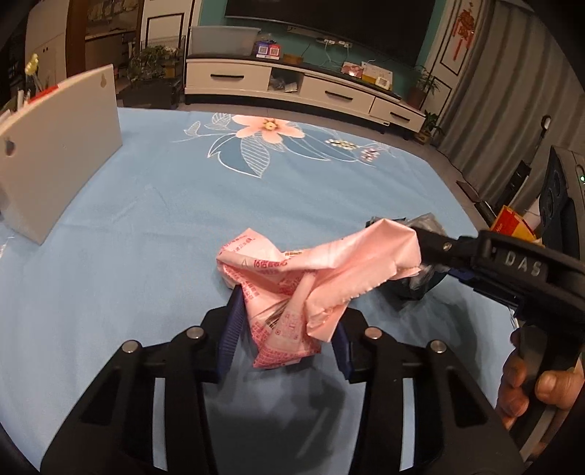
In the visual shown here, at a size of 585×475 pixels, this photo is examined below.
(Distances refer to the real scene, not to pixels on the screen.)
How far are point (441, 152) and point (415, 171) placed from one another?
2469 millimetres

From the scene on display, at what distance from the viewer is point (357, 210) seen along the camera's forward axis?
0.226 m

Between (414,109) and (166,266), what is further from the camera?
(414,109)

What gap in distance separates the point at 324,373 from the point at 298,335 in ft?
0.183

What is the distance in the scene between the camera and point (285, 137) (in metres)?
0.297

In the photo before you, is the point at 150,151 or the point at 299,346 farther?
the point at 150,151

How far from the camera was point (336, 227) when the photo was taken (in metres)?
0.203

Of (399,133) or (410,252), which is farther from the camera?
(399,133)

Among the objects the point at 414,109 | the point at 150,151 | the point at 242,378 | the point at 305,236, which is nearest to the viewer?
the point at 242,378

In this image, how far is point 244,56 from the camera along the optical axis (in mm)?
1179

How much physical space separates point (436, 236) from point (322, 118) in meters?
1.739

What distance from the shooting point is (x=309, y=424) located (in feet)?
0.314

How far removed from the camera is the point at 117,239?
14.6 centimetres

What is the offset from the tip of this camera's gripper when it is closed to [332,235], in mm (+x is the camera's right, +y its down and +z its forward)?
(44, -34, 65)

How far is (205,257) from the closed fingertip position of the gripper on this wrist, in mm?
64

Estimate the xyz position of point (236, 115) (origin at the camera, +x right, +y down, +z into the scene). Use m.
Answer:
(-0.075, -0.189, 0.318)

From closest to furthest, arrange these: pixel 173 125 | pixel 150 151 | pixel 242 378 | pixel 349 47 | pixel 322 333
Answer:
pixel 322 333 → pixel 242 378 → pixel 150 151 → pixel 173 125 → pixel 349 47

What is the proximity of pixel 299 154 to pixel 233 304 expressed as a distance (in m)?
0.227

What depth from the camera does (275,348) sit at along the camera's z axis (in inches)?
3.44

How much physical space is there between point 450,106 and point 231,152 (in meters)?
2.739

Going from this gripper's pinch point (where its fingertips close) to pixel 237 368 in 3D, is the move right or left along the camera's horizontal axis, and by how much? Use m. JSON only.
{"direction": "left", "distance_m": 0.026}

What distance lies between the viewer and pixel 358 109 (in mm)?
1524

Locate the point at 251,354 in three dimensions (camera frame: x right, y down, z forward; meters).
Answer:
(-0.019, 0.072, 0.120)

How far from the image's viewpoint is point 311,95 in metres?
1.427

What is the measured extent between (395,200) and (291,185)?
0.443ft

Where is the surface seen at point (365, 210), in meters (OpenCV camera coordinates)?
(0.087, -0.025, 0.227)

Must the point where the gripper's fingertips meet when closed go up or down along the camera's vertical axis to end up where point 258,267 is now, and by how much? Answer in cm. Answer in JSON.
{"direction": "up", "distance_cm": 2.0}
